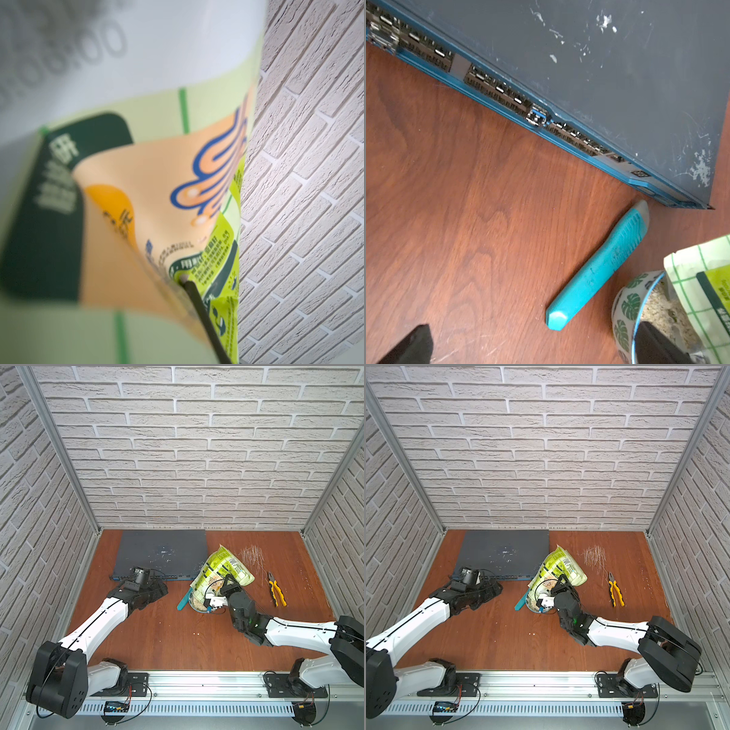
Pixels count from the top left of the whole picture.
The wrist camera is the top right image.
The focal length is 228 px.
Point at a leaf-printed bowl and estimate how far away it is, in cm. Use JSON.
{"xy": [624, 309], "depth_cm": 21.0}
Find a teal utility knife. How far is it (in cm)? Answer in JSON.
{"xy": [599, 266], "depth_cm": 21.9}
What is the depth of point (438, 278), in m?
0.163
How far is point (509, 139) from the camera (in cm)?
18.6
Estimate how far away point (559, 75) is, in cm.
15.6
